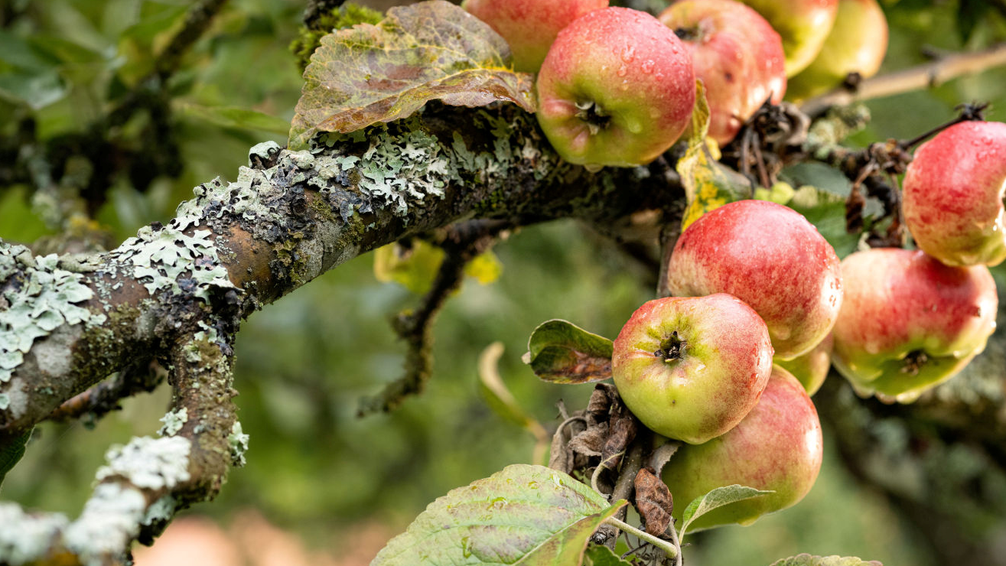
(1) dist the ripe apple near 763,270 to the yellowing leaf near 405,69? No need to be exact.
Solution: 6 inches
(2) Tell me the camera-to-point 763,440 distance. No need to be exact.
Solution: 17 inches
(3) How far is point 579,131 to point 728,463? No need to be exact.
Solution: 6 inches
